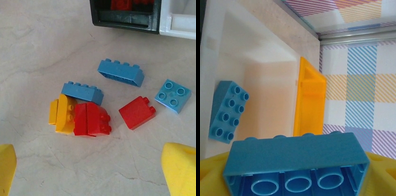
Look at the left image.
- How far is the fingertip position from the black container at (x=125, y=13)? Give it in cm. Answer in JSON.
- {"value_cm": 22.8}
